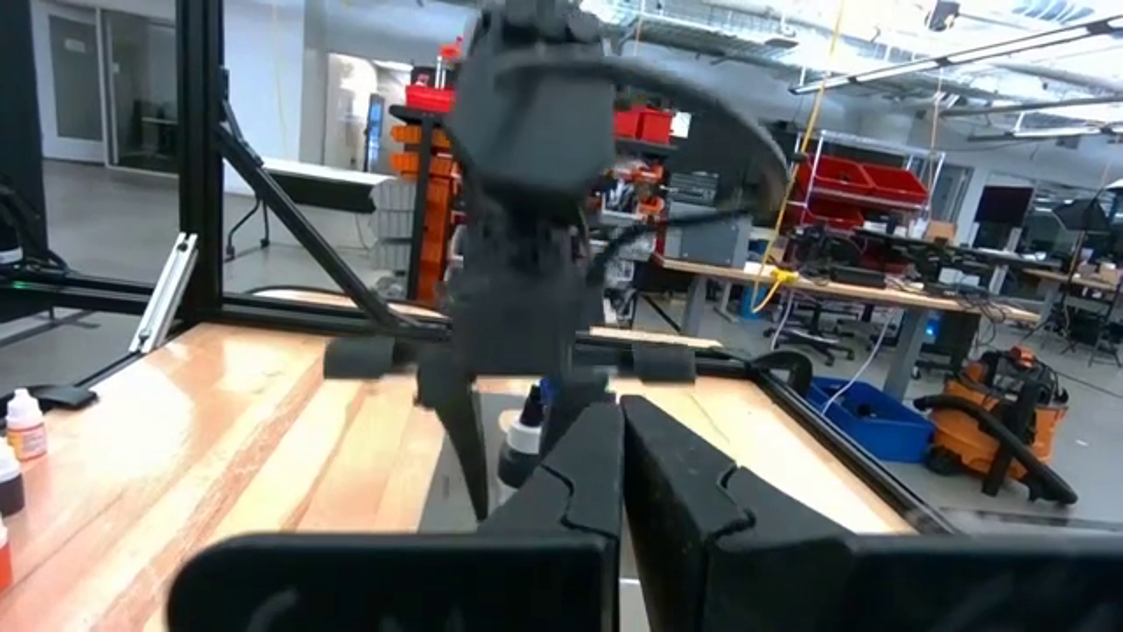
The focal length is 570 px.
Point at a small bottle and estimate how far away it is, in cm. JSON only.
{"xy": [25, 413], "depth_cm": 38.4}
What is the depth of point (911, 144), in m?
5.066
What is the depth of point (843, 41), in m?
4.821
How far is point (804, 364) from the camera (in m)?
0.796
